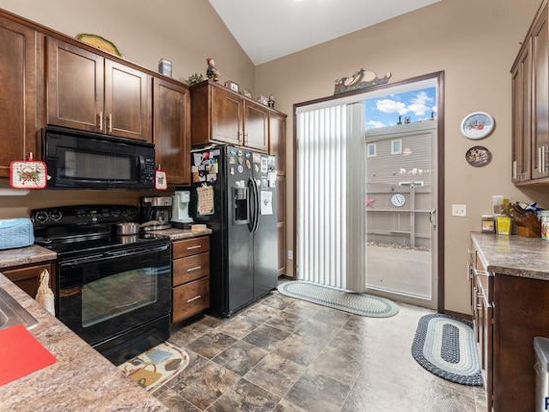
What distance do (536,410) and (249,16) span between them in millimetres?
4202

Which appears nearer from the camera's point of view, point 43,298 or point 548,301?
point 548,301

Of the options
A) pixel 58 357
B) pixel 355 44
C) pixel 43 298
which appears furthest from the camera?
pixel 355 44

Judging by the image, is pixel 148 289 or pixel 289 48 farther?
pixel 289 48

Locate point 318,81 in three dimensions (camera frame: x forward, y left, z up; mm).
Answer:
(3569, -580, 1621)

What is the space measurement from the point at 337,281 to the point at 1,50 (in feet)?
11.9

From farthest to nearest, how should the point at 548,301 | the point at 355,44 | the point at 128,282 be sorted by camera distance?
the point at 355,44 > the point at 128,282 > the point at 548,301

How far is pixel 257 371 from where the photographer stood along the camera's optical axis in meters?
1.93

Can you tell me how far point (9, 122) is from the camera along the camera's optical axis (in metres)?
1.78

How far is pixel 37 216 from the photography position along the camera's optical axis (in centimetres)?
213

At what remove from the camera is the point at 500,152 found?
2.49m

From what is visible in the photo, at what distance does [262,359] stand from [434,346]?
1.39 m

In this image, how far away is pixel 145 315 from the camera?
2175 millimetres

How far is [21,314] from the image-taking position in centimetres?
86

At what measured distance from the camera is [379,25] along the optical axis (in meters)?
3.10

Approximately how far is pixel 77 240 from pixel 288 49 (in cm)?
333

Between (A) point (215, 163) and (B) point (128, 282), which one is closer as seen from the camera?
(B) point (128, 282)

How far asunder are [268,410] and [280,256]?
2338 mm

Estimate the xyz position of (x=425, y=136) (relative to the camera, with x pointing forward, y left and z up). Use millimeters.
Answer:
(2946, -1638, 755)

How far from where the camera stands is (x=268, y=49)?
12.5 ft

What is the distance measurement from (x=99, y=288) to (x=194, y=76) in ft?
7.35

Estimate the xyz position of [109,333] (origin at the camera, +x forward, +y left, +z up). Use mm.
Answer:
(1967, 1166, -901)

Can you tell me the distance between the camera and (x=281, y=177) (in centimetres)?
383
